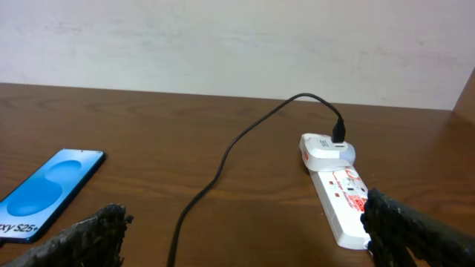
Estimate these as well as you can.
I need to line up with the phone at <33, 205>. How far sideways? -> 24.0 cm to the left
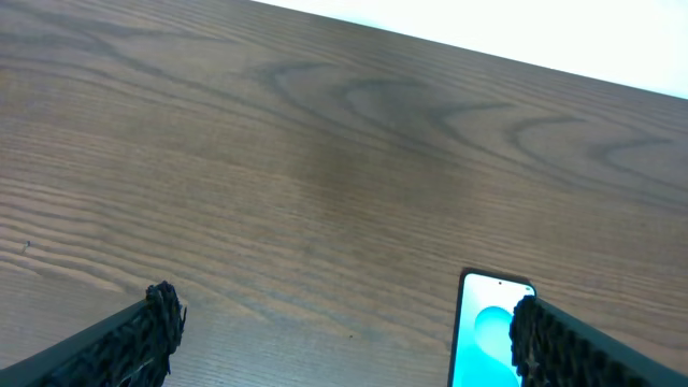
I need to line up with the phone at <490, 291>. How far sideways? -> 14.1 cm to the right
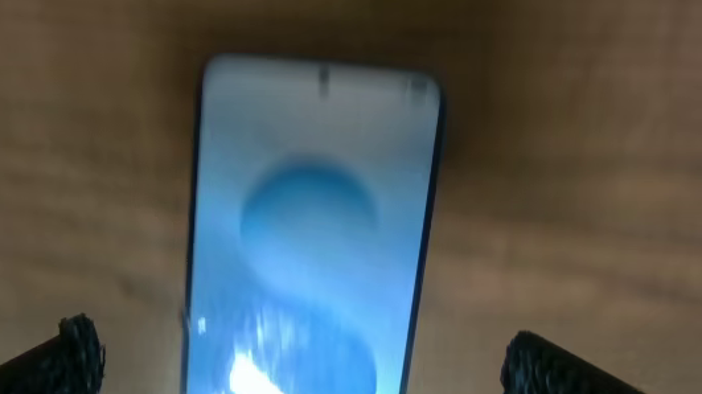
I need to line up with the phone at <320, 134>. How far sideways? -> 0.6 cm to the right
